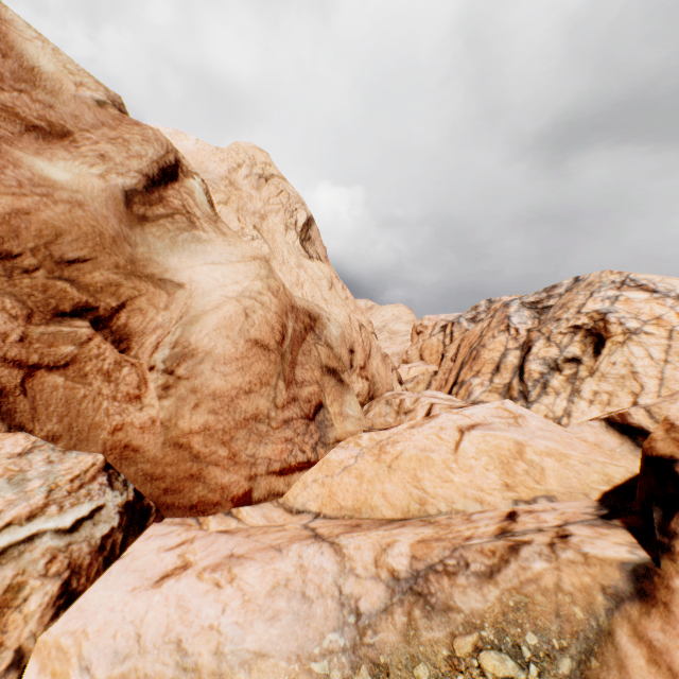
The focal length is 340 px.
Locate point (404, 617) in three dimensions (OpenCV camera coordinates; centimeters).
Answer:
(89, 381, 464)

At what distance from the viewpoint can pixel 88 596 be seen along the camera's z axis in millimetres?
5750

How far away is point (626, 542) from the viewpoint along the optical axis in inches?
171

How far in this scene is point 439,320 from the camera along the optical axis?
149 ft

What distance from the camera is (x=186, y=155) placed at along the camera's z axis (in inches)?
723

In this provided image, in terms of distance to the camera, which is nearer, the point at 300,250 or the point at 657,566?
the point at 657,566

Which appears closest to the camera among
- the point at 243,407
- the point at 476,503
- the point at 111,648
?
the point at 111,648

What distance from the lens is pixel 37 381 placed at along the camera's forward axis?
6.73m

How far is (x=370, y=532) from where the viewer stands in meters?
6.73

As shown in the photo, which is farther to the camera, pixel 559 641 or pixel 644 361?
pixel 644 361

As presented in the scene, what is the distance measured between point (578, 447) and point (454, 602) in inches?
229

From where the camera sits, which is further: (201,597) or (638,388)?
(638,388)

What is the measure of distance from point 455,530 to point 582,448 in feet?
15.3

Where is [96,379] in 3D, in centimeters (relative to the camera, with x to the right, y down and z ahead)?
(-513, 84, 715)

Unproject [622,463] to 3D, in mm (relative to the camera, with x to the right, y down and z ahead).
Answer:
(6353, 2777, 7629)

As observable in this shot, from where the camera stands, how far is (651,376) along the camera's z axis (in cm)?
1600

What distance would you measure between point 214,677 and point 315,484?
502 centimetres

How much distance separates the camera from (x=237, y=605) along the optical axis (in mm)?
5602

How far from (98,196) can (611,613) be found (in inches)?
457

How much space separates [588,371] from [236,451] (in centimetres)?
1837

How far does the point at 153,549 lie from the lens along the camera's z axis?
695 centimetres

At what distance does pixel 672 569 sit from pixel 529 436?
211 inches

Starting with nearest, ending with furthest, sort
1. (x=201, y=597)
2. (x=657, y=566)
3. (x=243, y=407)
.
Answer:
(x=657, y=566), (x=201, y=597), (x=243, y=407)
